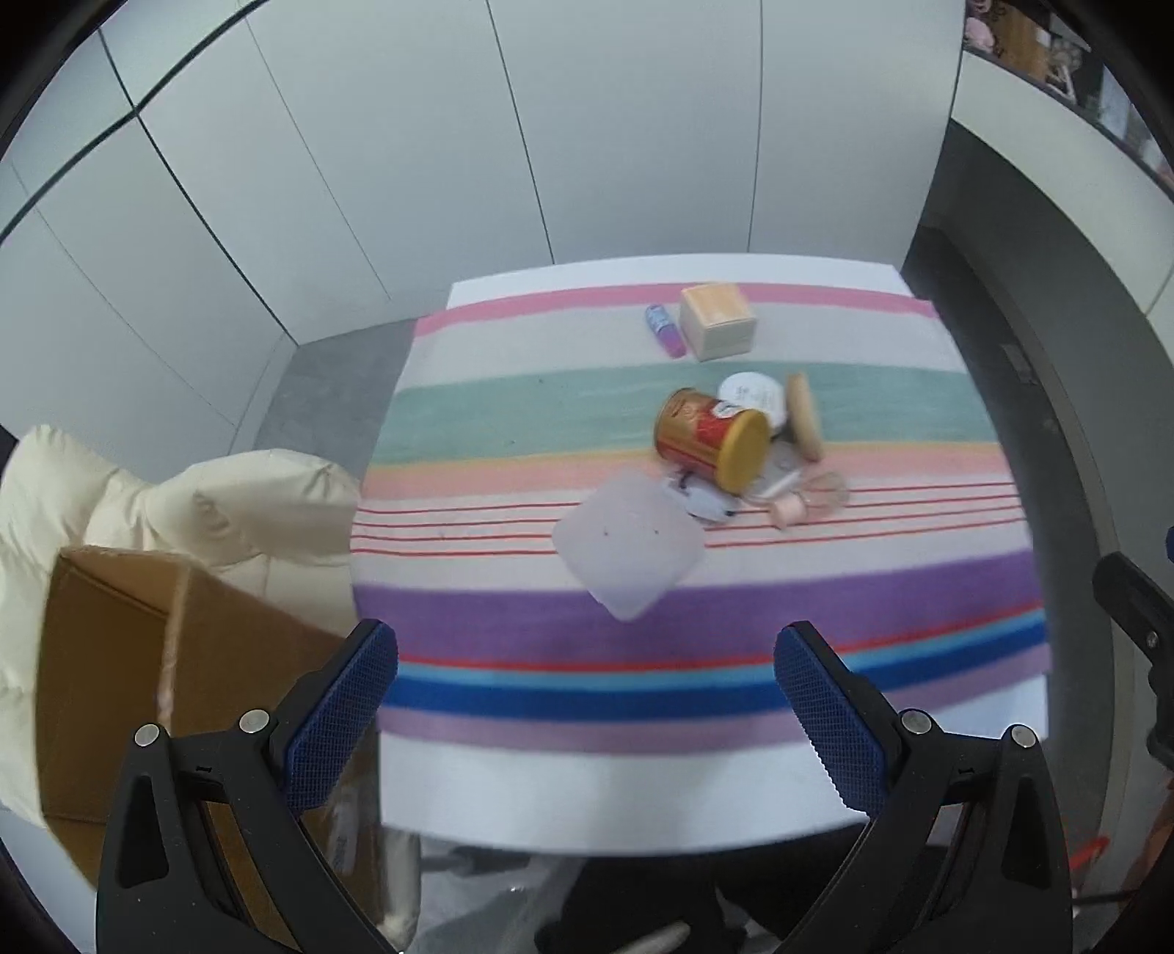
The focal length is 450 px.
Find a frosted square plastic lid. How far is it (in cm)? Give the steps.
Pixel: (625, 541)
Opposite edges: (590, 496), (669, 588)
Apparent size = sqrt((669 - 590)**2 + (588 - 496)**2) = 121 px
Real size ~ 8.7 cm
Depth = focal length * real size / apparent size = 450 * 8.7 / 121 = 32.4 cm
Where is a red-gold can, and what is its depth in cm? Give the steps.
Pixel: (715, 439)
Opposite edges: (695, 471), (729, 402)
Apparent size = sqrt((729 - 695)**2 + (471 - 402)**2) = 77 px
Real size ~ 5.0 cm
Depth = focal length * real size / apparent size = 450 * 5.0 / 77 = 29.2 cm
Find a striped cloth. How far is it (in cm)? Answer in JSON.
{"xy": [519, 402], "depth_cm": 38.2}
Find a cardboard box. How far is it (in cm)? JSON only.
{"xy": [719, 323], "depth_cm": 33.5}
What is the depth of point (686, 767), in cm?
24.5
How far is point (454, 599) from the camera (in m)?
0.314
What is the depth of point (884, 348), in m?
0.358
